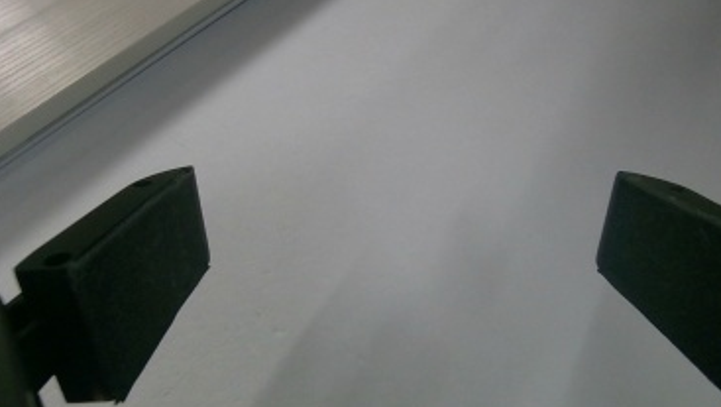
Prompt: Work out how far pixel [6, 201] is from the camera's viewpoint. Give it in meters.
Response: 0.174 meters.

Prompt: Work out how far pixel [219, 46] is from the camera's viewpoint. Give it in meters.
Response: 0.224 meters.

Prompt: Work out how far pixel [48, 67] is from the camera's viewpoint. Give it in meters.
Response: 0.199 meters.

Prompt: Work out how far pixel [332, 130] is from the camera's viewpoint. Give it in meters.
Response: 0.185 meters.

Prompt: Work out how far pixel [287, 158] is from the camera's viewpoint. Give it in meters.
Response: 0.177 meters.

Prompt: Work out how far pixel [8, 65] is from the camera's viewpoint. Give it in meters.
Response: 0.202 meters.

